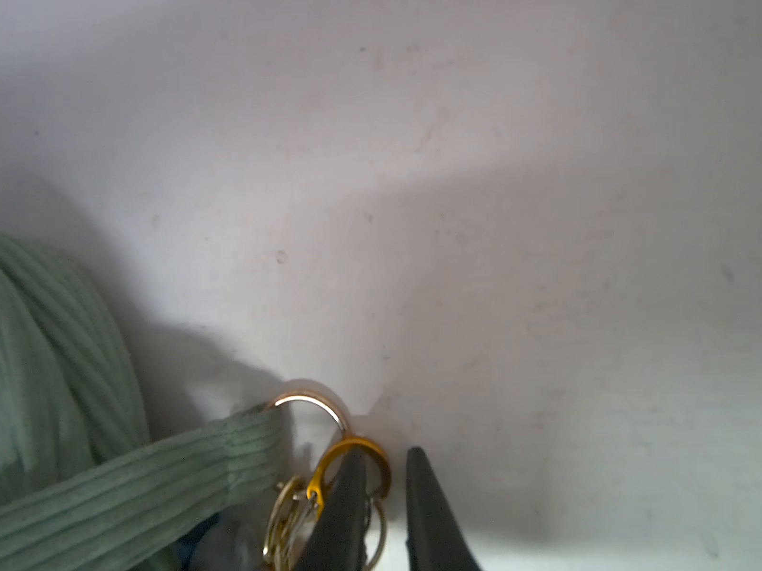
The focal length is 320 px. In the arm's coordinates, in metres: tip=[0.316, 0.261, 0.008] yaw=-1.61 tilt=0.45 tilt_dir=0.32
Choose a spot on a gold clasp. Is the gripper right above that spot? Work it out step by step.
Gold clasp: pixel (384, 465)
Where the gripper would land: (385, 465)
Offset right in the image ≈ 0.000 m
Offset up in the image ≈ 0.002 m
Image right, in the arm's axes = (cos(yaw), sin(yaw)) = (cos(-1.61), sin(-1.61)) = (-0.039, -0.999)
Image up, in the arm's axes = (-sin(yaw), cos(yaw)) = (0.999, -0.039)
Move = offset right * image right + offset up * image up = 0.000 * (-0.039, -0.999) + 0.002 * (0.999, -0.039) = (0.002, 0.000) m
Target = tip + move = (0.316, 0.261) + (0.002, 0.000) = (0.318, 0.261) m
Distance to move = sqrt(0.002^2 + 0.000^2) = 0.002 m
Lined up (within 0.02 m)? 0.002 < 0.02, so yes
